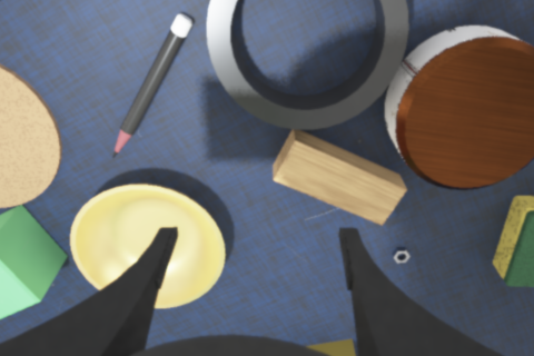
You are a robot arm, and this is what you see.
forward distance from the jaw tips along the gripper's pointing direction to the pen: 10.7 cm
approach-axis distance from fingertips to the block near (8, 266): 6.7 cm
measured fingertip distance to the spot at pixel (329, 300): 19.1 cm
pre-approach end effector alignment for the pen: Left by 6.2 cm and up by 2.2 cm
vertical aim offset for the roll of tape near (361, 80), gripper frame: Up by 2.4 cm
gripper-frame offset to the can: Right by 10.4 cm, up by 1.6 cm and forward by 8.6 cm
